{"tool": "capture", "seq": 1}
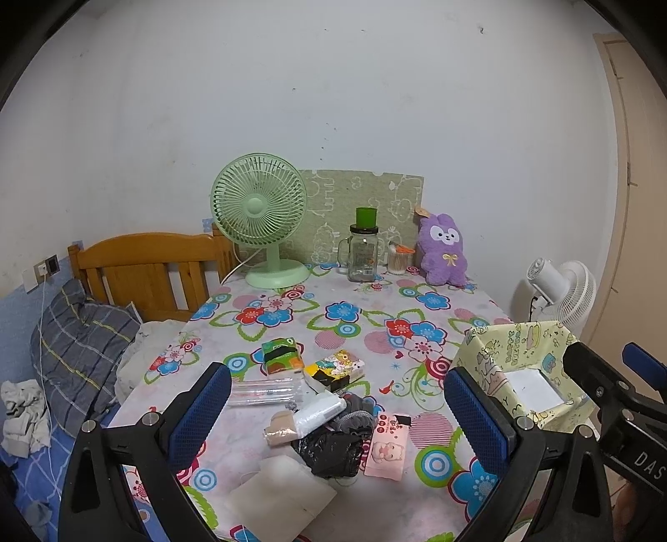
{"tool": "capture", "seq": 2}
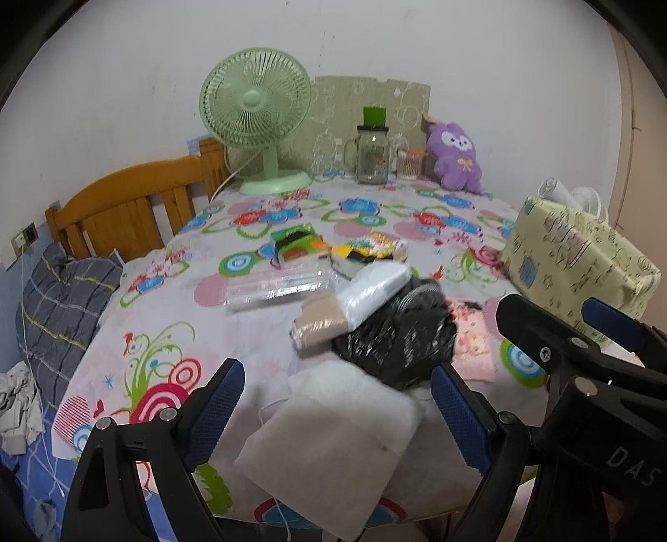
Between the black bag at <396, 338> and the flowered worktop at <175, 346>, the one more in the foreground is the black bag.
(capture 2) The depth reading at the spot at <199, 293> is 242 millimeters.
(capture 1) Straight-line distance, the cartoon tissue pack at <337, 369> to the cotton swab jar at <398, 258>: 436 millimeters.
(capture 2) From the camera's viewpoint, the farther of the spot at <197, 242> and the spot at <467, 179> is the spot at <467, 179>.
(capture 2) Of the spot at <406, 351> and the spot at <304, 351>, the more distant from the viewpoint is the spot at <304, 351>.
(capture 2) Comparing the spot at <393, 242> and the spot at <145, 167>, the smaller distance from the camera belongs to the spot at <393, 242>.
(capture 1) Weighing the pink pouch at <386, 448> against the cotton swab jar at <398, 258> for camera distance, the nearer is the pink pouch.
